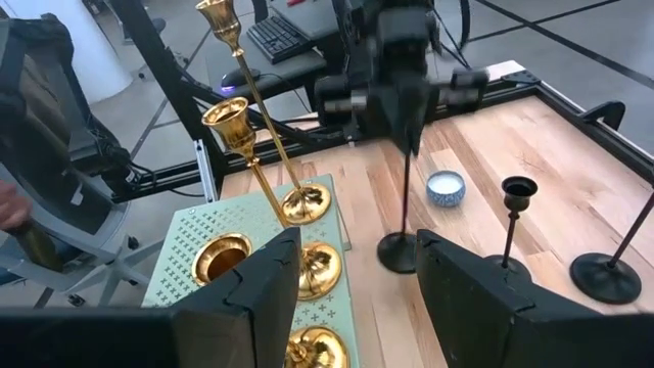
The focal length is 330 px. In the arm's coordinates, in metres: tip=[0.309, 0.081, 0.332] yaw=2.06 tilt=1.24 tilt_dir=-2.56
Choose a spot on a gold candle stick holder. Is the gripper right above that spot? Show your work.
Gold candle stick holder: pixel (310, 354)
Spot straight below the gripper: below the image
Gap right in the image ≈ -0.069 m
Gap up in the image ≈ 0.041 m
Image right, in the arm's axes = (cos(yaw), sin(yaw)) = (cos(2.06), sin(2.06)) = (-0.470, 0.883)
Image up, in the arm's axes = (-sin(yaw), cos(yaw)) = (-0.883, -0.470)
Move = gap right * image right + gap up * image up = -0.069 * (-0.470, 0.883) + 0.041 * (-0.883, -0.470) = (-0.004, -0.080) m
New position = tip + move = (0.309, 0.081) + (-0.004, -0.080) = (0.305, 0.001) m
Distance to move = sqrt((-0.004)^2 + (-0.080)^2) = 0.080 m
Lined up (within 0.02 m)? 0.080 >= 0.02, so no
